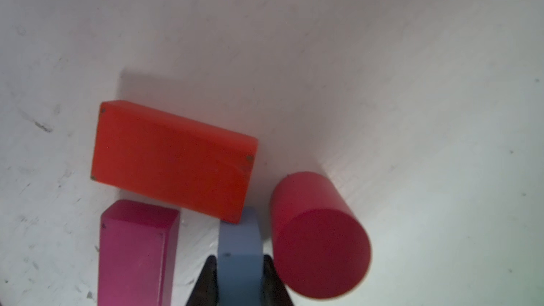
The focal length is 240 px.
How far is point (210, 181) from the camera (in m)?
0.090
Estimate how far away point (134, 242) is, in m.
0.097
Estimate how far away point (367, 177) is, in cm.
9.7
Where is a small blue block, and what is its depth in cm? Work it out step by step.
Location: (239, 244)
Edge pixels: (217, 272), (263, 272)
Apparent size = 263 - 217 = 46 px
True size ≈ 1.5 cm
Distance = focal length · true size / apparent size = 240 · 1.5 / 46 = 7.8 cm
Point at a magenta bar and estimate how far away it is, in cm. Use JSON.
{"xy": [134, 271], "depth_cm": 9.9}
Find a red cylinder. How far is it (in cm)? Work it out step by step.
Location: (317, 233)
Edge pixels: (274, 264), (351, 210)
Apparent size = √((351 - 274)² + (264 - 210)²) = 94 px
True size ≈ 2.8 cm
Distance = focal length · true size / apparent size = 240 · 2.8 / 94 = 7.1 cm
